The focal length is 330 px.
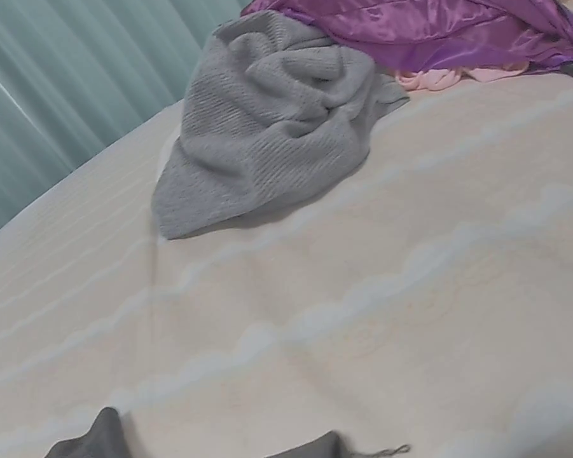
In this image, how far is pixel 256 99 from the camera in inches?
9.07

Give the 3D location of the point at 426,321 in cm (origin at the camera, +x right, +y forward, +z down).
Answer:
(5.6, 12.8, 3.2)

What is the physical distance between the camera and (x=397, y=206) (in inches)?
7.53

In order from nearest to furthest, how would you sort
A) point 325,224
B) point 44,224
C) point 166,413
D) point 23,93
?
point 166,413
point 325,224
point 44,224
point 23,93

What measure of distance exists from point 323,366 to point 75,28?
5.122 ft

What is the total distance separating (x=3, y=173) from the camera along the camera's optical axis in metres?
1.264

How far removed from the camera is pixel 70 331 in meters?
0.208

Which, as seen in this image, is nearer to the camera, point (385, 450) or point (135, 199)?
point (385, 450)

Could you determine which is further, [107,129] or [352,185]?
[107,129]

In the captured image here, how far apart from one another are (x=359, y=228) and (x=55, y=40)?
1536 mm

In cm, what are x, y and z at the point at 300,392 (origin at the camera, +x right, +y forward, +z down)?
(0.8, 11.8, 6.1)

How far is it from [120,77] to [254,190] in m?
1.384

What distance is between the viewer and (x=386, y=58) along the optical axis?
31.0 centimetres

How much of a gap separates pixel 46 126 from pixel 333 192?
1552 mm

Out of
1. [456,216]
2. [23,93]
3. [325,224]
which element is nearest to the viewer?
[456,216]

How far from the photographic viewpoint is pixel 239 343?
0.481ft

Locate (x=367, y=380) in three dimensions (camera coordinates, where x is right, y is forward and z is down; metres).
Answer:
(0.032, 0.115, 0.052)

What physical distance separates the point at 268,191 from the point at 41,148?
5.175 ft

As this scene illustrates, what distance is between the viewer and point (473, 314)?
4.85 inches

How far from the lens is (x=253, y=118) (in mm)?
236

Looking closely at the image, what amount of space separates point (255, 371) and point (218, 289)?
0.066 meters

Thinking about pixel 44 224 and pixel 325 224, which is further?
pixel 44 224

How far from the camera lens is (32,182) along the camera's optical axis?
4.365 feet
